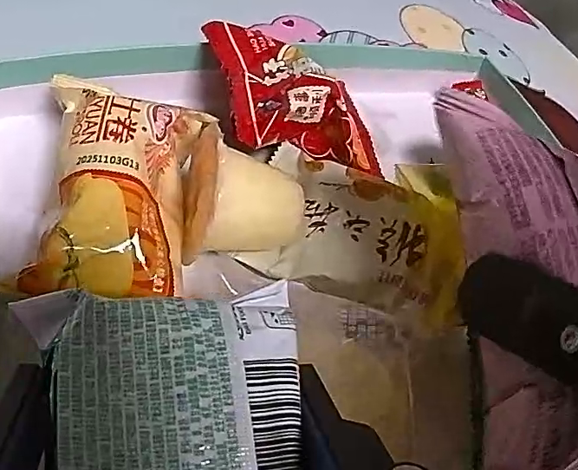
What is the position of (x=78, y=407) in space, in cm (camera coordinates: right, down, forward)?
(-3.9, 3.3, 9.1)

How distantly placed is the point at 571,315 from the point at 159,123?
0.14 metres

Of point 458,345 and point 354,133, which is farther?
point 354,133

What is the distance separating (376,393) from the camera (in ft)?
0.44

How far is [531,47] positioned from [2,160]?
408 millimetres

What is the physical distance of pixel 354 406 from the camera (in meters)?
0.13

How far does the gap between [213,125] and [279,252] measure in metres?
0.05

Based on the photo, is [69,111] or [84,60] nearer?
[69,111]

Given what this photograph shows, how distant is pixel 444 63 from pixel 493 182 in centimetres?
20.2

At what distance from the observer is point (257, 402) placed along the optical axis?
10.1 cm

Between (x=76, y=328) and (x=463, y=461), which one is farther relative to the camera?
(x=463, y=461)

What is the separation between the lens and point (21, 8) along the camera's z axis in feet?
0.83

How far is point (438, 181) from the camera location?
257 mm

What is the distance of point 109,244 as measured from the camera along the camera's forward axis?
5.82 inches

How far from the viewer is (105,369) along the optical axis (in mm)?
96

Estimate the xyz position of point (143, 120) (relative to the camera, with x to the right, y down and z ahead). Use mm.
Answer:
(-47, -38, 169)

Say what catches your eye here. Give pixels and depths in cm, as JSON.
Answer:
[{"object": "purple pack", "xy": [528, 235], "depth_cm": 11.8}, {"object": "red pack", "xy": [289, 101], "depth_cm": 19.9}, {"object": "green snack pack", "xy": [164, 417], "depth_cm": 9.5}, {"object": "yellow-orange pack", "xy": [107, 200], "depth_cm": 15.1}]

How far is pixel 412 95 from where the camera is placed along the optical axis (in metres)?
0.30
